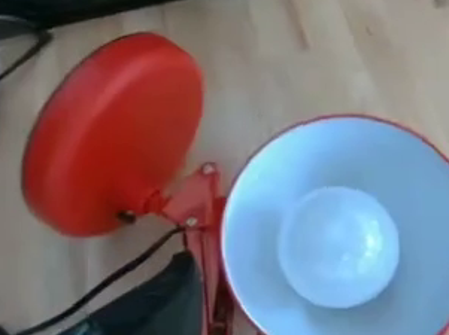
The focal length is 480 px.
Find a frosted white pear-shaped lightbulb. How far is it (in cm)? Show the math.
Position in the image: (336, 231)
Edge pixels: (279, 247), (399, 247)
Apparent size = 399 - 279 = 120 px
Physical size: about 5.7 cm
Distance from the camera = focal length * physical size / apparent size = 480 * 5.7 / 120 = 22.8 cm
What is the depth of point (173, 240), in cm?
37.4
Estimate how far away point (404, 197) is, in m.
0.242
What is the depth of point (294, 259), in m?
0.223
